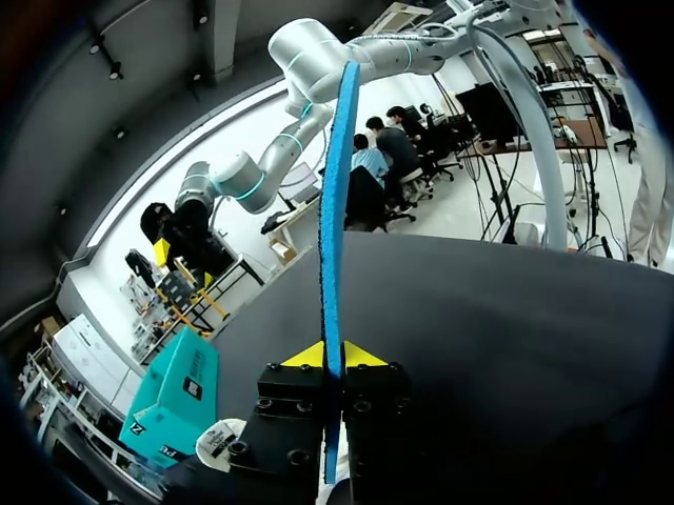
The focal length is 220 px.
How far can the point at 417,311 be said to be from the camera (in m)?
0.345

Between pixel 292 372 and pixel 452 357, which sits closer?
pixel 292 372

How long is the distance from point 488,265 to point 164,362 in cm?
100.8

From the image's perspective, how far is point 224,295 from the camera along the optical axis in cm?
299.5

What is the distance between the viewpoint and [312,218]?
3355 millimetres

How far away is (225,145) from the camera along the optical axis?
268.6 centimetres

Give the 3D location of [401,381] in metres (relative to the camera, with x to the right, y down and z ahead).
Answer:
(0.026, 0.048, 0.074)

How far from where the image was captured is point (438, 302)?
332 mm

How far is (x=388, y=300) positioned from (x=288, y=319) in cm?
30.4

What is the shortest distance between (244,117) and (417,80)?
3.733 m

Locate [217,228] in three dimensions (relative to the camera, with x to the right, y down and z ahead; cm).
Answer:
(-165.5, -40.9, 280.6)

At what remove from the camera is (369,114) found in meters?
3.484

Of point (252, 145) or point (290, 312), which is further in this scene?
point (252, 145)

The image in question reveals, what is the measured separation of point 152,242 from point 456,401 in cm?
234.8

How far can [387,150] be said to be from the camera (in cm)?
253.0

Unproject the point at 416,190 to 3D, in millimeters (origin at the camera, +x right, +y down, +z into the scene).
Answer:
(1092, -900, 2760)

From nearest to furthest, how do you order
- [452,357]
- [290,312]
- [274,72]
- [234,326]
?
[452,357] → [290,312] → [234,326] → [274,72]

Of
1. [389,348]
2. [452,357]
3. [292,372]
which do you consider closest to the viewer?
[292,372]

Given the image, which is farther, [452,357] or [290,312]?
[290,312]

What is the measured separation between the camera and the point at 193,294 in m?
2.383

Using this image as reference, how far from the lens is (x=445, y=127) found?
3.024 m

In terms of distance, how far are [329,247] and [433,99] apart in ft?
17.773

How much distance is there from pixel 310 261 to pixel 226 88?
3.174m
